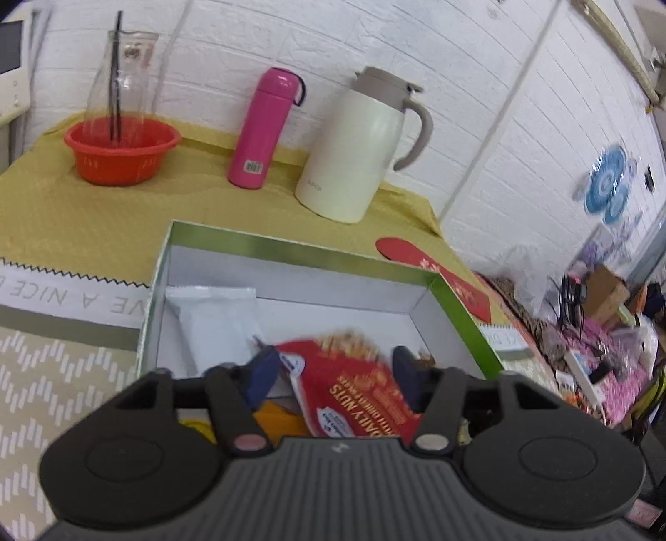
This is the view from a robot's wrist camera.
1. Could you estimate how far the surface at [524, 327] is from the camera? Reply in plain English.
Estimated at 69.9 centimeters.
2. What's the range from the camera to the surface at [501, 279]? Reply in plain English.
That's 91.9 centimeters.
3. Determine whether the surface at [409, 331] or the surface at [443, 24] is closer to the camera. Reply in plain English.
The surface at [409, 331], by the look of it.
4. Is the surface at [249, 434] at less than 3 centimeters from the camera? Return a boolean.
false
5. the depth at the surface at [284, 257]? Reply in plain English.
I'd say 26.3 centimeters.
